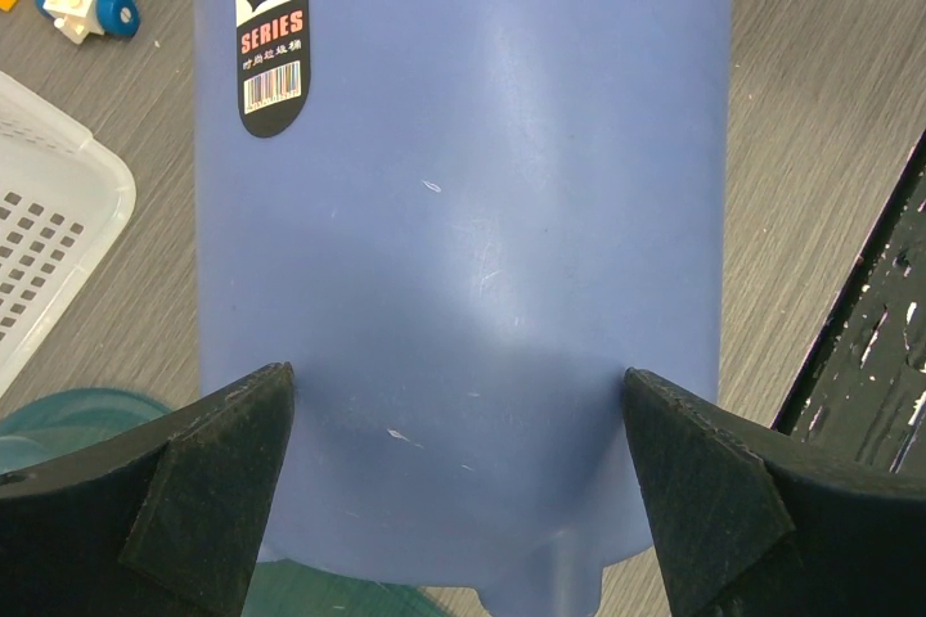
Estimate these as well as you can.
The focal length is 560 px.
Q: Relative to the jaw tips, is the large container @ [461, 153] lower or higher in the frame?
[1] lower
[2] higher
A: 2
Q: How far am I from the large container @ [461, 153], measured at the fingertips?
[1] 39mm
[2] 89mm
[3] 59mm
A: 3
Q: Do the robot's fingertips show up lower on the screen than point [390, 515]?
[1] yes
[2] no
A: 2
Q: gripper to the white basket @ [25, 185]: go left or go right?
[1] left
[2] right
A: 1
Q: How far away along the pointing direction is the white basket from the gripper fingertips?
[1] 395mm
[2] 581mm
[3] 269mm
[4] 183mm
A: 4
